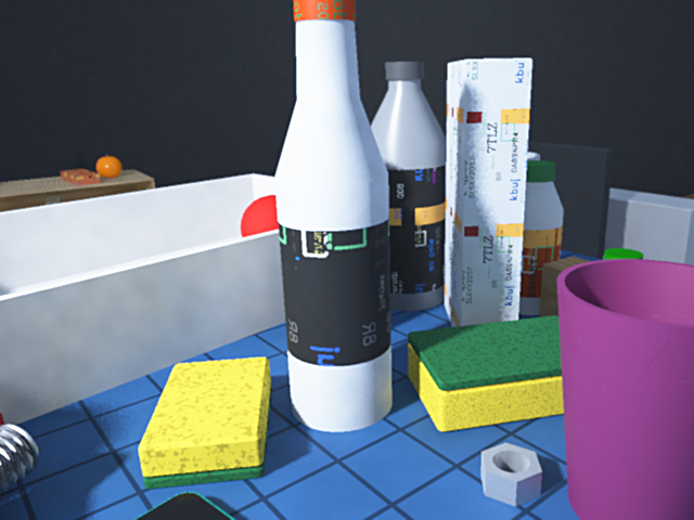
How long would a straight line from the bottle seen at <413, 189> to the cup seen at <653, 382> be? 28.0 centimetres
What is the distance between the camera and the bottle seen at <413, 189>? 46.0 centimetres
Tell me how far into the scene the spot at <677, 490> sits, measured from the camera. 22.0 centimetres
